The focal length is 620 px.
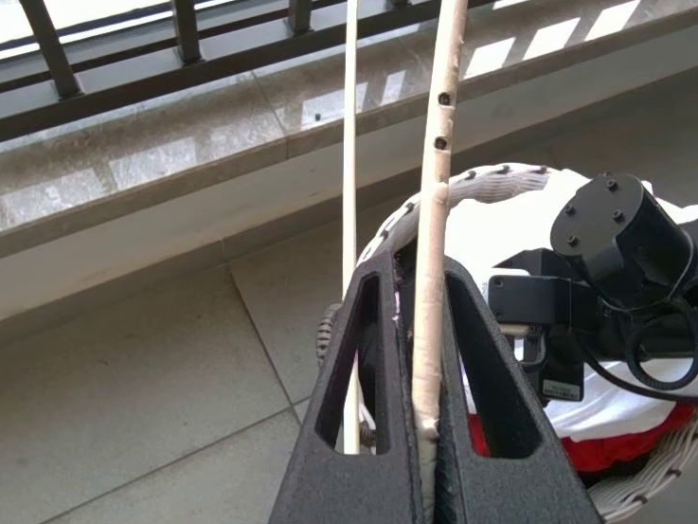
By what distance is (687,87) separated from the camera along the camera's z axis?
119.9 centimetres

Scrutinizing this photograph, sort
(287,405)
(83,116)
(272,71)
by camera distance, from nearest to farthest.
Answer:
(83,116), (272,71), (287,405)

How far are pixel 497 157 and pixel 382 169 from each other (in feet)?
0.896

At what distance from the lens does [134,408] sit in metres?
0.827

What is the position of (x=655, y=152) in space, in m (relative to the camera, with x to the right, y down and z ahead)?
(0.563, -0.201, 1.142)

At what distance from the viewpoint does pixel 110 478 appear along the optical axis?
789 millimetres

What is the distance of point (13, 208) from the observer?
2.070 ft

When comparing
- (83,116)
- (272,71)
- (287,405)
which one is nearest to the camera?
(83,116)

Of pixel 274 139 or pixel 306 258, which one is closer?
pixel 274 139

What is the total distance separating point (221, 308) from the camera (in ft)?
2.954

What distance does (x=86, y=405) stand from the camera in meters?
0.819

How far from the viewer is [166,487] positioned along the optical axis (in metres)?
0.794

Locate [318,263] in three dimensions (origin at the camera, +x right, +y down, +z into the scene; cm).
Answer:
(-4.7, 0.3, 95.2)

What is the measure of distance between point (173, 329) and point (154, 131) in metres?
0.307

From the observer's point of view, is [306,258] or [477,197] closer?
[477,197]

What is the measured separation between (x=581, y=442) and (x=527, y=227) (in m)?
0.196

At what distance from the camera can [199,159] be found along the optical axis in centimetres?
68.6

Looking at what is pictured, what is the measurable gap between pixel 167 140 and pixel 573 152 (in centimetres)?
73.5

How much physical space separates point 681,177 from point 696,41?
9.20 inches

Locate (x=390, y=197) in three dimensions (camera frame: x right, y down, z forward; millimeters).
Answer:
(68, -104, 1021)

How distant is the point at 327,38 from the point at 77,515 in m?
0.658

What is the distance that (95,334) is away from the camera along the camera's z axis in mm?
856
